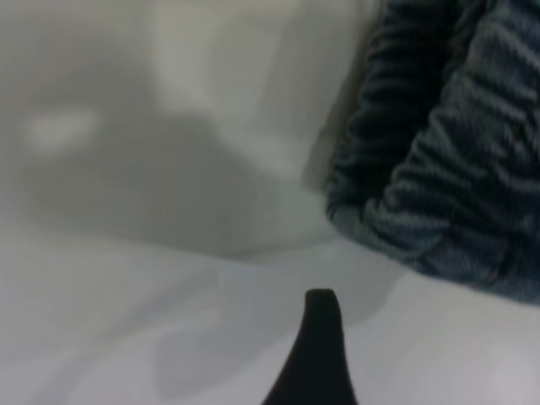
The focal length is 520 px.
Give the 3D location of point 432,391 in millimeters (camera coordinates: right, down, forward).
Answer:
(55, 64, 182)

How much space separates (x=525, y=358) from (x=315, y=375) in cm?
13.9

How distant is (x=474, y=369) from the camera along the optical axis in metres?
0.19

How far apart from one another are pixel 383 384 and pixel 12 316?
0.12 meters

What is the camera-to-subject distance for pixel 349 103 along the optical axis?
15.1 centimetres

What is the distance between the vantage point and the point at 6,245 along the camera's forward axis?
0.407 feet

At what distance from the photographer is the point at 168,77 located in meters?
0.13

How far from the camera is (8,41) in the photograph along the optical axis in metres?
0.12

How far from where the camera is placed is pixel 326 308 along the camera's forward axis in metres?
0.12

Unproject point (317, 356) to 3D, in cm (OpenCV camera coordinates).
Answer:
(0.8, 2.7, 9.6)

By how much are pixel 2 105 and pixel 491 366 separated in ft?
0.58

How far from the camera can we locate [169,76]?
5.10 inches

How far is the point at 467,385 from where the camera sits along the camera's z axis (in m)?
0.19

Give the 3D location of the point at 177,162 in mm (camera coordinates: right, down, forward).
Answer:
(-26, -12, 135)

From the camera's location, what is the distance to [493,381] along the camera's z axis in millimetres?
191
